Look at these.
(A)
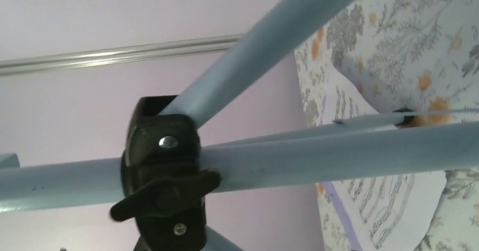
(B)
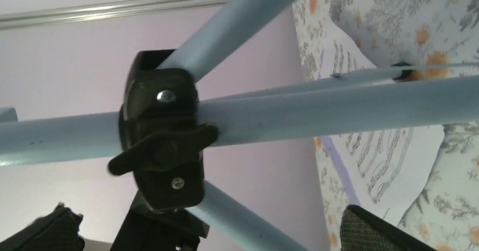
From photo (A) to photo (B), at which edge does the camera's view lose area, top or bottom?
top
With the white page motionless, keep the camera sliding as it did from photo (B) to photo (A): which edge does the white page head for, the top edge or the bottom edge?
the bottom edge
